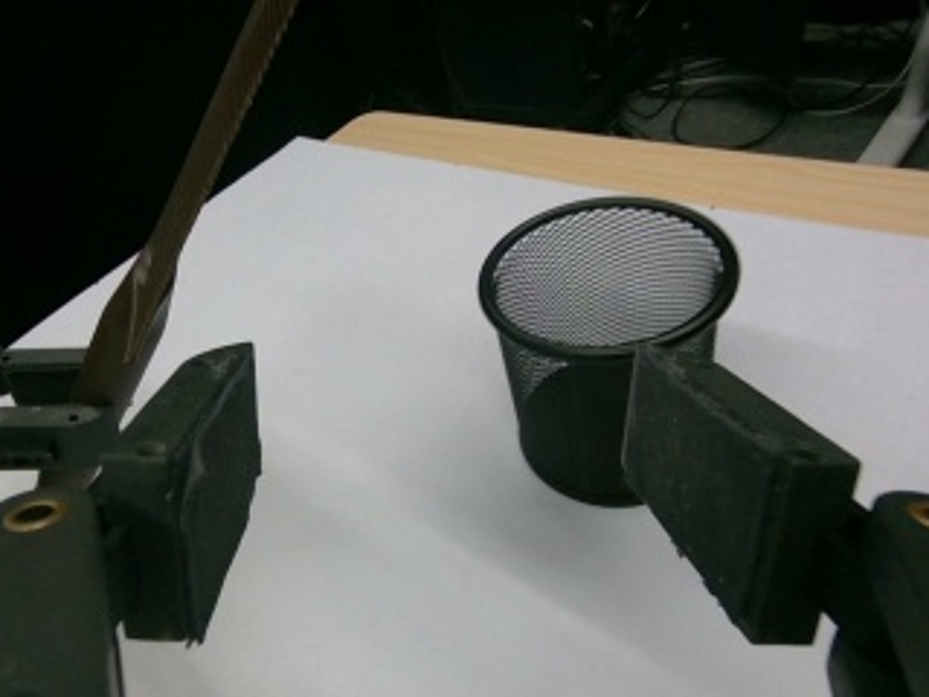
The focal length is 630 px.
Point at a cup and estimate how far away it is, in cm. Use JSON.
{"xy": [608, 277], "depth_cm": 26.8}
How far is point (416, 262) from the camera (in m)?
0.427
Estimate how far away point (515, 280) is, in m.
0.260
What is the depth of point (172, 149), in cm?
132.2
